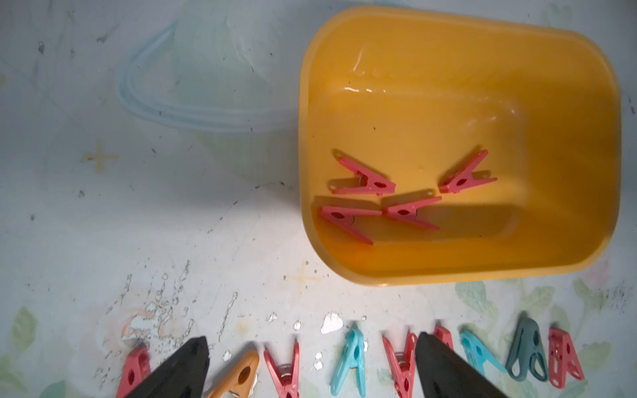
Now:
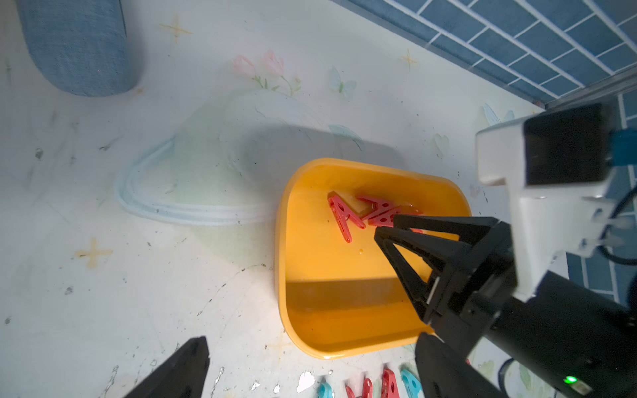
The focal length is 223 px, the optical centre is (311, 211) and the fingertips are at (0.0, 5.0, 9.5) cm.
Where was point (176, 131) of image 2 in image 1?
[176, 16]
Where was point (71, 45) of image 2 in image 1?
out of view
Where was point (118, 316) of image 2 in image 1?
[128, 224]
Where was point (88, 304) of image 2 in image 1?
[99, 209]
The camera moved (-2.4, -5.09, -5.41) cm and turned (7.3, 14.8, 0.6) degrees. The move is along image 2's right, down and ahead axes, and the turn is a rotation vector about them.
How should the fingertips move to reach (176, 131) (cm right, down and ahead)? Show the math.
Match in image 1: (176, 16)
Lens distortion: small
Corrected for the turn = (176, 16) rotated by (-7.3, -14.8, -0.6) degrees = (100, 29)
Shift in y = 29 - 131 = -102 px
Pixels from centre = 29 - 211 = -182 px
Depth = (focal length * move down - pixels from centre * move ahead) / shift = (223 * (-5.09) - (-182) * (-5.41)) / (-102) = (-1135.07 - 984.62) / (-102) = -2119.69 / (-102) = 20.8 cm
Right of the camera: about -12.6 cm
Down from the camera: about -7.1 cm
From the fingertips = (right, down, depth) - fingertips = (-12.6, -7.1, 20.8) - (0.0, 5.0, 9.5) = (-12.6, -12.1, 11.3) cm
Between the fingers? no
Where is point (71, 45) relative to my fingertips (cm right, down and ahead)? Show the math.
Match in image 1: out of view, so can't triangulate
Depth by eye: about 16.6 cm
Right of the camera: about -17.8 cm
Down from the camera: about -11.7 cm
From the fingertips = (right, down, depth) - fingertips = (-17.8, -11.7, 16.6) - (0.0, 5.0, 9.5) = (-17.8, -16.7, 7.1) cm
Between the fingers? no
